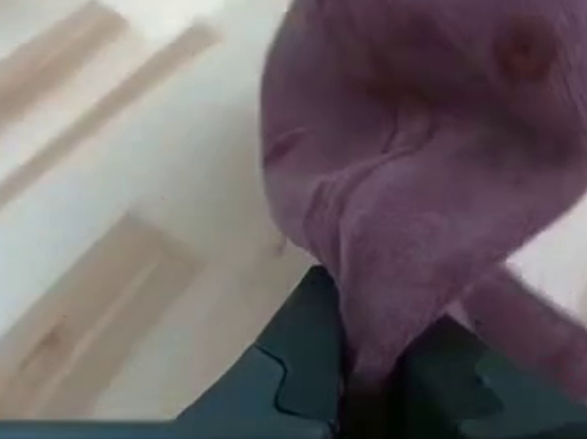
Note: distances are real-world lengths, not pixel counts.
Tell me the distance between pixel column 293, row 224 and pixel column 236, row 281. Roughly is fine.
6 inches
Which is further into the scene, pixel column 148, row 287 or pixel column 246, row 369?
pixel column 148, row 287
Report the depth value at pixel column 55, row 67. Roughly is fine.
11 inches
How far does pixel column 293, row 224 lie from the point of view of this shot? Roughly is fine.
4 inches
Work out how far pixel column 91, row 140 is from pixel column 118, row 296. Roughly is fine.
3 inches
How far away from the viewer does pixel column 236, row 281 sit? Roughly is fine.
10 inches
